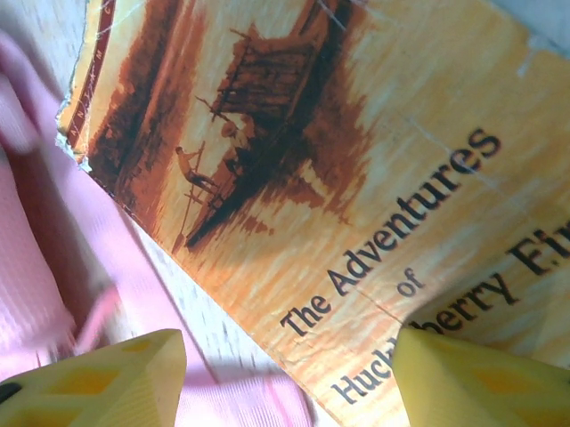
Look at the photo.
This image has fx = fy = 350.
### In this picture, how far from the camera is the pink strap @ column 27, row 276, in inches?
About 5.7 in.

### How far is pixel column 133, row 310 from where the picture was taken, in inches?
About 6.4 in.

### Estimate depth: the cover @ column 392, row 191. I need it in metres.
About 0.085 m.

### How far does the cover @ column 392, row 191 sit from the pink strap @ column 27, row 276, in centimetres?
About 15.0 cm.

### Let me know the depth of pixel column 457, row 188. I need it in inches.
About 3.1 in.

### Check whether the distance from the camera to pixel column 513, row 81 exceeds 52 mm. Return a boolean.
True

